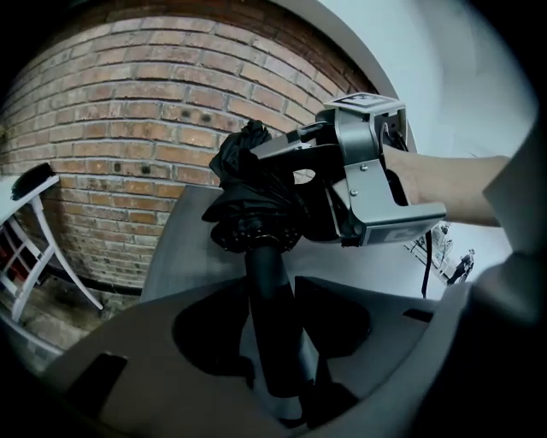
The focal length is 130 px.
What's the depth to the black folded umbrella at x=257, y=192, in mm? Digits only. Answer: 115
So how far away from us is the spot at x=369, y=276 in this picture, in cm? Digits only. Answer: 28.6
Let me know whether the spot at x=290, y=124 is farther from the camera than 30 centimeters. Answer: Yes
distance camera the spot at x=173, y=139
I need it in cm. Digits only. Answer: 29.3
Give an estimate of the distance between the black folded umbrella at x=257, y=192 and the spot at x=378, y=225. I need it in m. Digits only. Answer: 0.095
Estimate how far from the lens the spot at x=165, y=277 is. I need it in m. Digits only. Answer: 0.131
